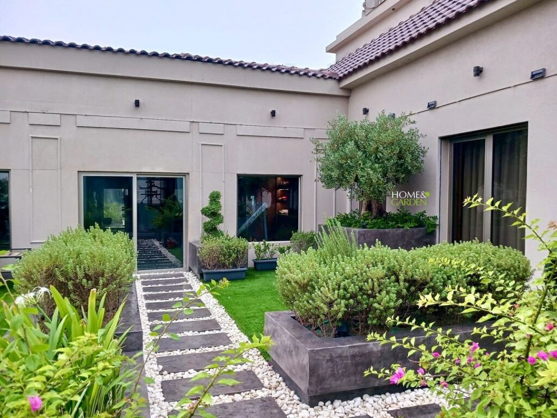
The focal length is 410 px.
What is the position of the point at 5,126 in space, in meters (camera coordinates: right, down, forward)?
(-5.54, -1.67, 8.38)

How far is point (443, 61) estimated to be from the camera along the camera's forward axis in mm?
7699

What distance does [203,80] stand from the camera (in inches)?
381

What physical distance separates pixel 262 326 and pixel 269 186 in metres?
5.33

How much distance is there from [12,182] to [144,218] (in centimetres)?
271

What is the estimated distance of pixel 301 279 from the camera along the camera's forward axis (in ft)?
13.0

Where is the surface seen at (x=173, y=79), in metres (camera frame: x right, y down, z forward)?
(-2.41, -2.95, 9.45)

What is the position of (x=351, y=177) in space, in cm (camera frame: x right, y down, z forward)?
(142, -61, 805)

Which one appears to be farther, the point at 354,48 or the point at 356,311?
the point at 354,48

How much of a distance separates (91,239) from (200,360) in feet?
7.38

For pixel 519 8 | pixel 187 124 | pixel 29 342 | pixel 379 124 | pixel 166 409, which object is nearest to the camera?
pixel 29 342

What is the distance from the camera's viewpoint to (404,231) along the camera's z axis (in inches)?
313

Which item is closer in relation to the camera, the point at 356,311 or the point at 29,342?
the point at 29,342

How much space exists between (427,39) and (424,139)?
6.10 ft

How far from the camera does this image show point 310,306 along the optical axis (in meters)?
3.79

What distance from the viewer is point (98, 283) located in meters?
4.06

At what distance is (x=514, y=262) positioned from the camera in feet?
14.4

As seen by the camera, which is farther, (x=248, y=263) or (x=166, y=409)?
(x=248, y=263)

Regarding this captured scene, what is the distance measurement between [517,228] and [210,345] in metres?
4.87

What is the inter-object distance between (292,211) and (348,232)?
2.67m

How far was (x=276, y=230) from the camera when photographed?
10477 millimetres

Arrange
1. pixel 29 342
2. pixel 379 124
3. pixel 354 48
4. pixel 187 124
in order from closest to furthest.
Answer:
pixel 29 342, pixel 379 124, pixel 187 124, pixel 354 48

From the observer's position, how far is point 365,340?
3631mm
